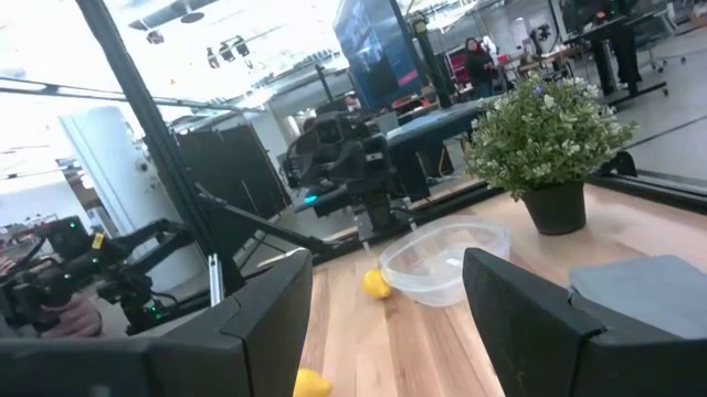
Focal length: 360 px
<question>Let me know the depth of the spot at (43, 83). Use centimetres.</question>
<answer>359 cm</answer>
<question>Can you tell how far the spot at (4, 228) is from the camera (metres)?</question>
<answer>3.32 m</answer>
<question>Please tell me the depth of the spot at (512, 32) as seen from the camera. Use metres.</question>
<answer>4.55 m</answer>
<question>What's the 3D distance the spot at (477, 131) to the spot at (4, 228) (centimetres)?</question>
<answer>445 cm</answer>
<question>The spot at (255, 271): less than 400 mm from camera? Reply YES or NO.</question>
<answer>NO</answer>
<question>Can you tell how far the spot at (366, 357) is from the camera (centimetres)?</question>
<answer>42 cm</answer>
